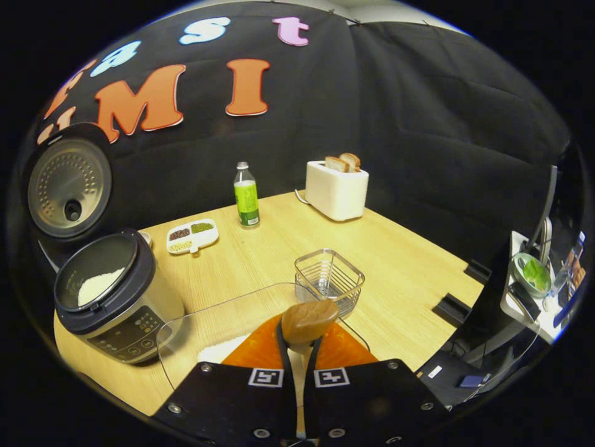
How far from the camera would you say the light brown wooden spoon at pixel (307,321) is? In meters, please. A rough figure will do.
0.10 meters
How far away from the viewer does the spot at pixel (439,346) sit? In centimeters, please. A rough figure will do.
21 centimeters
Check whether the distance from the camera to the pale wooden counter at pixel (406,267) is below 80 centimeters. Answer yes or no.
yes
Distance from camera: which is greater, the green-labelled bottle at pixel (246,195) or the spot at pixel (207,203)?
the spot at pixel (207,203)
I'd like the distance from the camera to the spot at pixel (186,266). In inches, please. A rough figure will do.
17 inches
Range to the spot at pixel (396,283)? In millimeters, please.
365 millimeters
